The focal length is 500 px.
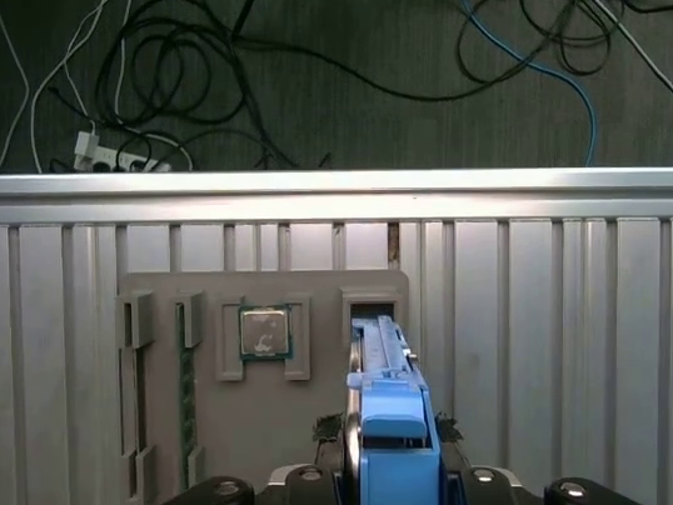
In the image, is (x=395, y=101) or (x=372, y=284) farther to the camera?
(x=395, y=101)

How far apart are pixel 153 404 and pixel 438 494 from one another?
0.290 m

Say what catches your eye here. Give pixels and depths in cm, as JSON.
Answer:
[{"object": "disk", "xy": [383, 379], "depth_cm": 15.1}, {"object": "grey fixture tray", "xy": [203, 446], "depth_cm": 35.5}, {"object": "ribbed metal table", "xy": [578, 321], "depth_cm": 35.6}]

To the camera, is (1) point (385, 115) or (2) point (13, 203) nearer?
(2) point (13, 203)

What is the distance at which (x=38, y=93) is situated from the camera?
121.1 centimetres

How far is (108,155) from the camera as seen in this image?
1.172 metres

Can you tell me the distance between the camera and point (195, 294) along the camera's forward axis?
1.126 feet

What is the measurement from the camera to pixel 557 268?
0.355 metres

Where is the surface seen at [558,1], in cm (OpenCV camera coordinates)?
(53.5, -60.4, 116.7)

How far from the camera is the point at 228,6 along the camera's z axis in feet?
3.896

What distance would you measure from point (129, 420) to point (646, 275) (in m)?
0.390

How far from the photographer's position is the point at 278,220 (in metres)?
0.361

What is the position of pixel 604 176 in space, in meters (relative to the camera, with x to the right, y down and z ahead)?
(0.195, -0.055, 0.351)

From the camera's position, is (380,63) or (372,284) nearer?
(372,284)

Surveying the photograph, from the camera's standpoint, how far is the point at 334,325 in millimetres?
352

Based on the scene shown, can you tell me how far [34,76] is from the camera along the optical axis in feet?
3.974

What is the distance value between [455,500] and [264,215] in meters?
0.273

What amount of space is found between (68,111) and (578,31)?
1248 mm
